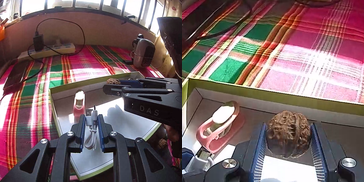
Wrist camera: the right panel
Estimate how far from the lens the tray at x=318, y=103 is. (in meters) 0.142
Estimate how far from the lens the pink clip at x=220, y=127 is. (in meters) 0.148
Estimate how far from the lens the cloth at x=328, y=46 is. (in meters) 0.225
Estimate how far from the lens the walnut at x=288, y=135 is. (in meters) 0.105
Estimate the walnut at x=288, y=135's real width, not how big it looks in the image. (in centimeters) 2.7
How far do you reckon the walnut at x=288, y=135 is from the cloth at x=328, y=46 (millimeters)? 149
